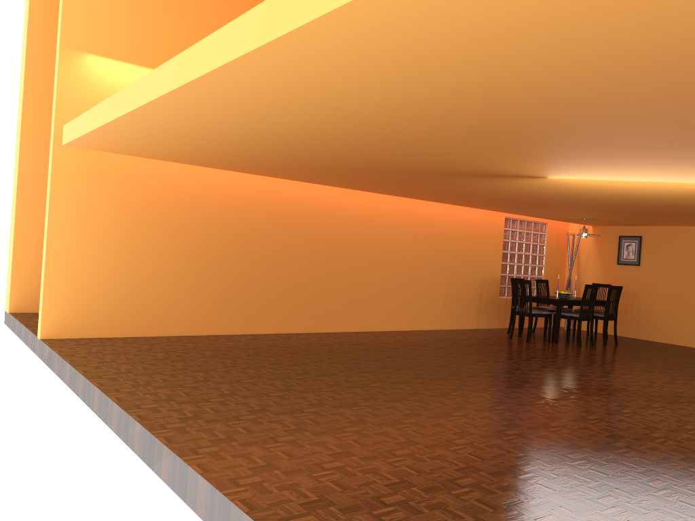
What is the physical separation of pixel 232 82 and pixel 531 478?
89.4 inches

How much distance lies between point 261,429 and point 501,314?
6698mm

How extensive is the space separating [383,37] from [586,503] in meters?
2.01

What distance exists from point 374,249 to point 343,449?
4.88 m

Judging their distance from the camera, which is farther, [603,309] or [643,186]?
[603,309]

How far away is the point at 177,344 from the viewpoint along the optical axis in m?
5.70

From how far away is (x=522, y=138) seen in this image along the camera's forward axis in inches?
139

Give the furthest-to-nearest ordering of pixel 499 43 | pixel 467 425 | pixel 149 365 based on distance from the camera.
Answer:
pixel 149 365 → pixel 467 425 → pixel 499 43

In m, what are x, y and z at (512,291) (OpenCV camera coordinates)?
(2.36, 0.44, 8.58)

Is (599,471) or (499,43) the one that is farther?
(599,471)

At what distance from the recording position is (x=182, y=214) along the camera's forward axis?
6184 mm

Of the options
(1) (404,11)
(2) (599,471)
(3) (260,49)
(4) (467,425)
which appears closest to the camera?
(1) (404,11)

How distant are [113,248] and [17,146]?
97.9 inches

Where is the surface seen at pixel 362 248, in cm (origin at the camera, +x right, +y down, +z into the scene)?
(18, -15, 759)

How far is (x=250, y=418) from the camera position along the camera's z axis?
3.38 m

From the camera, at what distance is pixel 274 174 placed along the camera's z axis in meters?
6.06

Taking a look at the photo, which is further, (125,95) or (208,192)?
(208,192)

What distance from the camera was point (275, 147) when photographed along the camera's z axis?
14.6ft

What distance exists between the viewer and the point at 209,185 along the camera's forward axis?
20.8ft

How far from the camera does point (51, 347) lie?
5.09 metres

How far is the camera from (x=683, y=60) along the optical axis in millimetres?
2095

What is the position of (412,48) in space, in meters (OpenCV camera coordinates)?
(0.23, -0.76, 2.17)

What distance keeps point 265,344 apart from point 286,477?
354 cm
